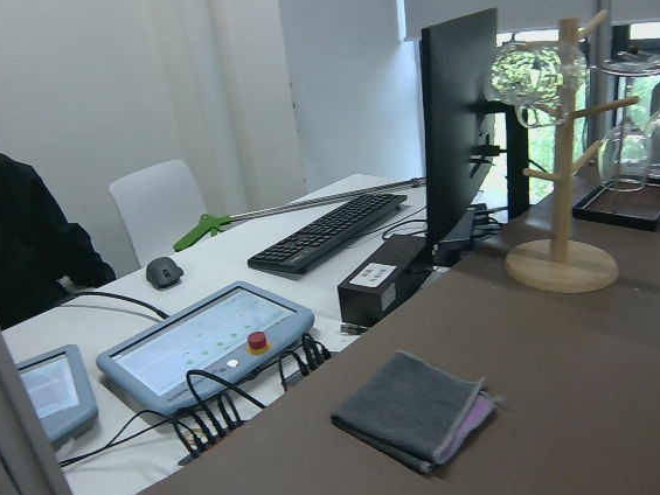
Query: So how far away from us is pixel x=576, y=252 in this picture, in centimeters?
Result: 88.6 cm
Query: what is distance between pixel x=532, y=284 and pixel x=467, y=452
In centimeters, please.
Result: 36.4 cm
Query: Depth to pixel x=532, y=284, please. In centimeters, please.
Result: 82.6 cm
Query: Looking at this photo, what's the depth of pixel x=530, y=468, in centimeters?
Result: 51.4 cm
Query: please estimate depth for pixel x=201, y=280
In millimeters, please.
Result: 1104 mm
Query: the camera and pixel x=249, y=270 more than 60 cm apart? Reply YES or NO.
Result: YES
